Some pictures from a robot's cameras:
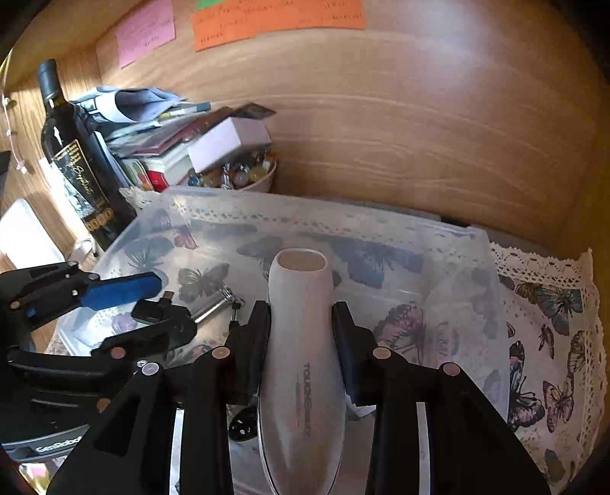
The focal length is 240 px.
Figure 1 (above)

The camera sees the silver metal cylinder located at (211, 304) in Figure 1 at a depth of 17 centimetres.
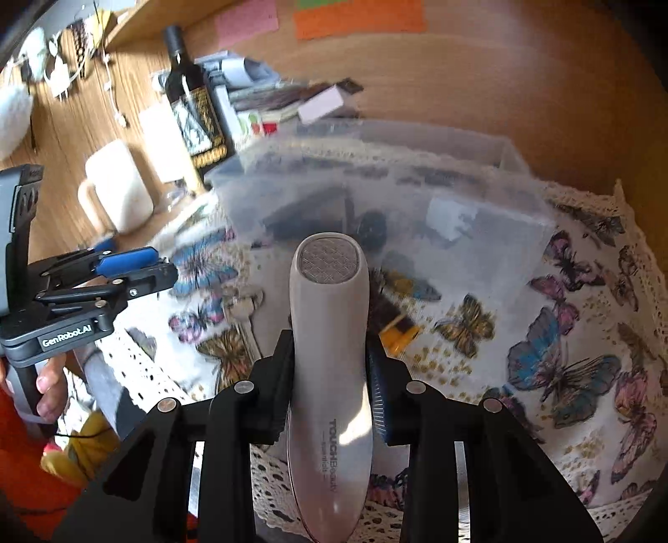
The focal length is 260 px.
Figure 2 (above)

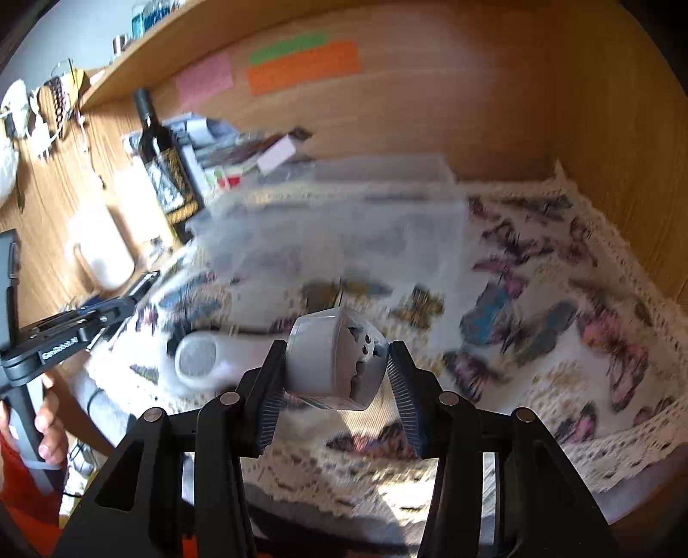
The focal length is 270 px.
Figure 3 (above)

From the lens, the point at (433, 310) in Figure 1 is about 16 centimetres away.
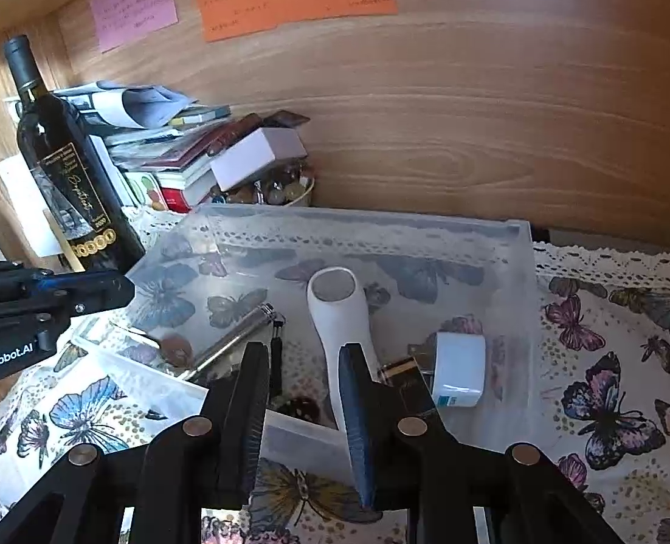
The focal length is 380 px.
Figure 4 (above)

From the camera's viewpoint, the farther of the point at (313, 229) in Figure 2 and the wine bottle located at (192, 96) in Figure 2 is the wine bottle located at (192, 96) in Figure 2.
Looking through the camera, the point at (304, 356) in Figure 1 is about 9 centimetres away.
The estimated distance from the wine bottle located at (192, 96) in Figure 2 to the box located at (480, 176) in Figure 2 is 40 centimetres.
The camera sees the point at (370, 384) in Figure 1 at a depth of 7 centimetres.
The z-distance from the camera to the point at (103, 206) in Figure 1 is 21 centimetres.
